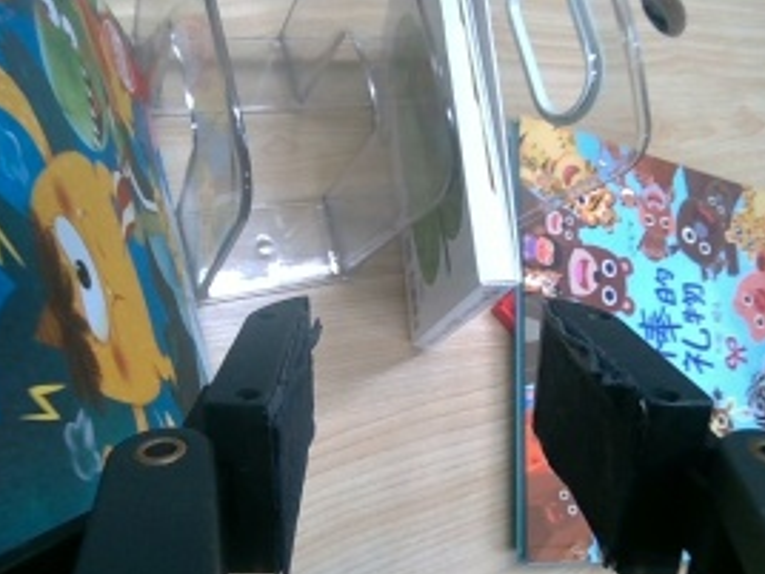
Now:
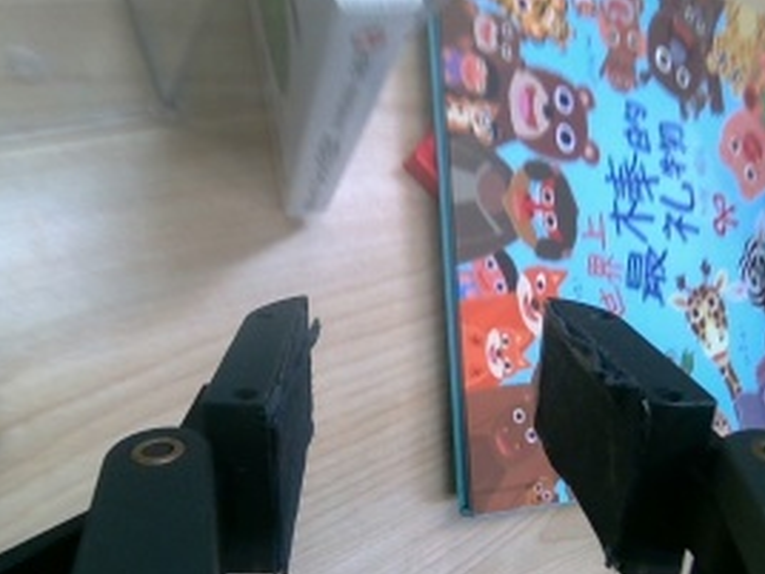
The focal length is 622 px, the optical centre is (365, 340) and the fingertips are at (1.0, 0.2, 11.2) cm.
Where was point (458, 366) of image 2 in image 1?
[522, 456]
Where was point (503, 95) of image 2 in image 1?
[564, 266]
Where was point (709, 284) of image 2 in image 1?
[720, 406]
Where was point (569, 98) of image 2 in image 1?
[613, 266]
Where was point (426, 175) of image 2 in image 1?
[507, 319]
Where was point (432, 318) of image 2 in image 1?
[505, 419]
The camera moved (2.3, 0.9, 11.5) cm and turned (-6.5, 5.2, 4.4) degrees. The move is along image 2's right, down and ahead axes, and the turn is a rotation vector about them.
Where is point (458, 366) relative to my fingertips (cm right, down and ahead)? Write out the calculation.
Match in image 1: (522, 456)
Lens distortion: small
With the camera's turn undone = (522, 456) rotated by (6.5, -5.2, -4.4) degrees = (467, 373)
Shift in x = 467 − 458 = 9 px, too small to triangulate
Depth by eye ≈ 23.9 cm
Right of the camera = (x − centre x) × depth / focal length = (458 − 365) × 23.9 / 622 = 3.6 cm
Down from the camera = (y − centre y) × depth / focal length = (366 − 340) × 23.9 / 622 = 1.0 cm
Offset = (right, down, depth) − fingertips = (3.6, 1.0, 23.9) − (1.0, 0.2, 11.2) = (2.6, 0.8, 12.7) cm
Between the fingers? no
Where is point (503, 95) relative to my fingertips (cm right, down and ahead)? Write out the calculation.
Match in image 1: (564, 266)
Lens distortion: small
With the camera's turn undone = (564, 266) rotated by (6.5, -5.2, -4.4) degrees = (498, 183)
Shift in y = 183 − 95 = 88 px
Pixels from centre = 183 − 340 = -157 px
Depth = (focal length × move down − pixels from centre × move ahead) / shift = (622 × 0.9 − (-157) × 11.5) / 88 = (559.8 − (-1805.5)) / 88 = 2365.3 / 88 = 26.9 cm
Right of the camera = (x − centre x) × depth / focal length = (503 − 365) × 26.9 / 622 = 6.0 cm
Down from the camera = (y − centre y) × depth / focal length = (95 − 340) × 26.9 / 622 = -10.6 cm
Offset = (right, down, depth) − fingertips = (6.0, -10.6, 26.9) − (1.0, 0.2, 11.2) = (5.0, -10.8, 15.7) cm
Between the fingers? no
